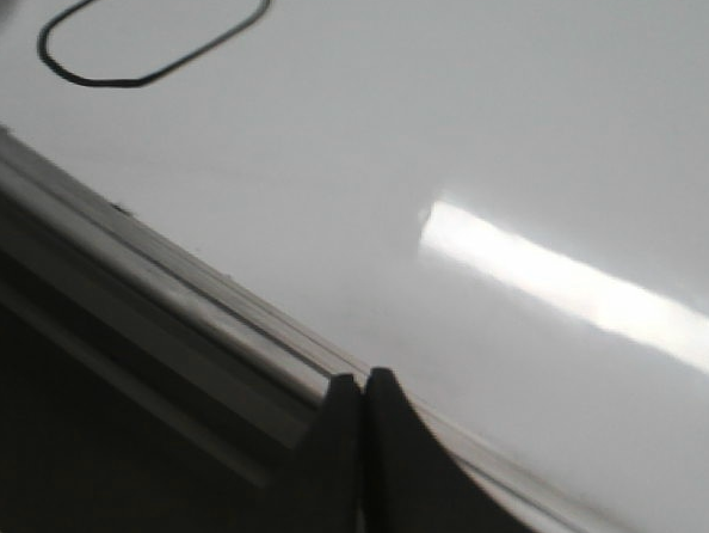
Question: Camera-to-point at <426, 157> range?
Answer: 23.2 cm.

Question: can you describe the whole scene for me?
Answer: A smooth, glossy white surface fills most of the view, with a bright streak of light reflected on the right and a thin black cord-like loop at the top left. A pale edge runs diagonally from the left down to the lower right, with a dark area below it. Dark gripper tips poke in from the bottom.

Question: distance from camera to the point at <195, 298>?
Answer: 21.1 cm.

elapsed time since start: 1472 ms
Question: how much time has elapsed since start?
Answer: 1472 ms have elapsed since start.

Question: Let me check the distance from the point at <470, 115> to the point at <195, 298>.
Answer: 13.1 cm.

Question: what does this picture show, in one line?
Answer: A close view of a shiny white surface and its diagonal edge, with dark gripper tips at the bottom and a thin black cord-like loop at the top left.

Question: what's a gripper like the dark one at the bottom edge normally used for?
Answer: It's used to grasp and hold objects so they can be picked up or moved.

